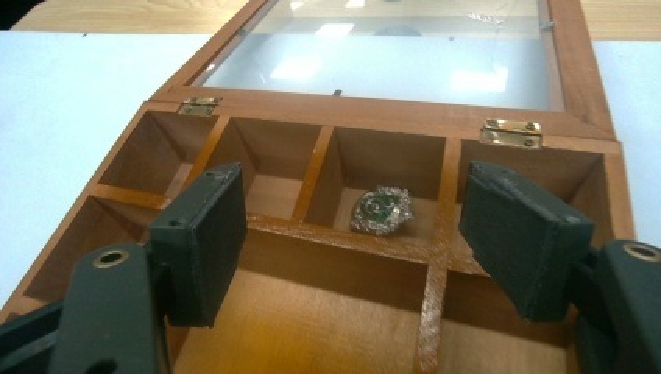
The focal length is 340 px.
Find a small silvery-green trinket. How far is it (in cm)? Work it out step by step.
Position in the image: (381, 209)
Edges: (354, 210), (410, 210)
Apparent size = 410 − 354 = 56 px
True size ≈ 3.1 cm
Depth = focal length × true size ÷ apparent size = 340 × 3.1 ÷ 56 = 18.8 cm
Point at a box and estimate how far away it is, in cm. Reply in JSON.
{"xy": [312, 307], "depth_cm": 18.1}
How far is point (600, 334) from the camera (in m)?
0.064
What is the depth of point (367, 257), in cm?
14.3
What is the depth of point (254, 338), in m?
0.178
